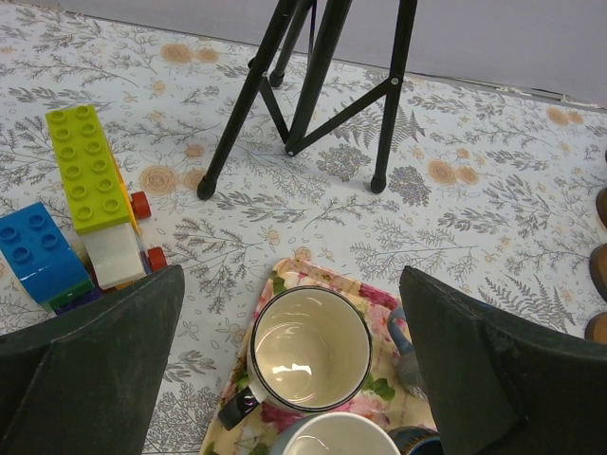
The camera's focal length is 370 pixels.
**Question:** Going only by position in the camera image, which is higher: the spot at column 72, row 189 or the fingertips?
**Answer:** The spot at column 72, row 189.

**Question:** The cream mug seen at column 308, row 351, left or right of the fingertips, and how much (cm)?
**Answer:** Right: 1.3 cm.

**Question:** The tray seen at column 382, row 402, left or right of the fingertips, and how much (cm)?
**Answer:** Right: 8.1 cm.

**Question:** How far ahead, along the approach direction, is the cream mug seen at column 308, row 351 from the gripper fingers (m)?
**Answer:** 0.053 m.

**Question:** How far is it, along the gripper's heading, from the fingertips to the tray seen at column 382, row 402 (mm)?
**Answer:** 15 mm.

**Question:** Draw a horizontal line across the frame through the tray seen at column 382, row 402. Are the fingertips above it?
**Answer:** Yes.

